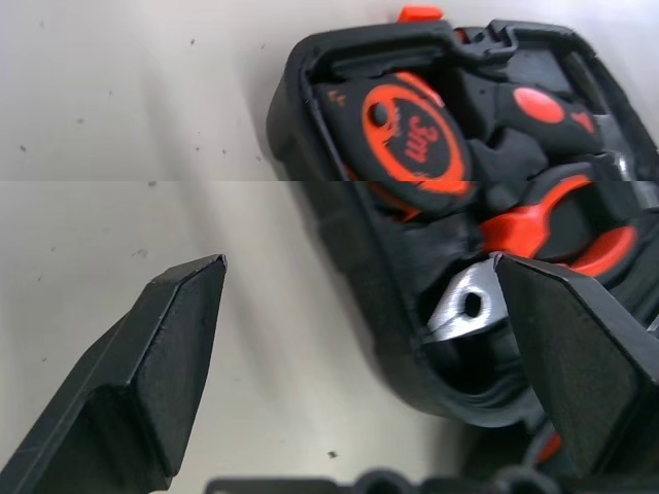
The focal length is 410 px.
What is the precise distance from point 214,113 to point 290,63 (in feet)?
0.110

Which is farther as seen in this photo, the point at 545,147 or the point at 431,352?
the point at 545,147

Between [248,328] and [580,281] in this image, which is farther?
[248,328]

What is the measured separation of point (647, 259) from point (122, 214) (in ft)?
0.823

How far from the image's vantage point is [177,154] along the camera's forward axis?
0.135 meters

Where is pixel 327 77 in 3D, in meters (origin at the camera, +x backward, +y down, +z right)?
(-0.151, -0.064, 0.000)

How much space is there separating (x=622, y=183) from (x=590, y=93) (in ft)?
0.233

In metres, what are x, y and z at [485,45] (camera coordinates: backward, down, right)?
(-0.197, -0.099, 0.077)

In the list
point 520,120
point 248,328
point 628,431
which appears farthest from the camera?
point 520,120

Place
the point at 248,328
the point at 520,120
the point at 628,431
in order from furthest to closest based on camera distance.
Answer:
the point at 520,120 → the point at 248,328 → the point at 628,431

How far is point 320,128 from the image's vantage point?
134 mm

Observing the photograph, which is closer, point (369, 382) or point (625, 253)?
point (369, 382)

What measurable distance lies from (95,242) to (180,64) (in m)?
0.073

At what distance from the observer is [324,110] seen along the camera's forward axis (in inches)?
5.38

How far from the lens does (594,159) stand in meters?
0.212

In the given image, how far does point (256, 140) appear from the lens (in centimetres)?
15.1

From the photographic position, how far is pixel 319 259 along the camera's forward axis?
147 mm

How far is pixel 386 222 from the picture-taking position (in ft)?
0.443

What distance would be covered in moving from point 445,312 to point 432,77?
4.58 inches

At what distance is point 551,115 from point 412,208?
116 millimetres

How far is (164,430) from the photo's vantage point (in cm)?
6.6

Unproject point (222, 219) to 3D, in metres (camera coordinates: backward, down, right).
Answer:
(-0.135, -0.010, -0.035)

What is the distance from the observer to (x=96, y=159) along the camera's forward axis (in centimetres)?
12.3
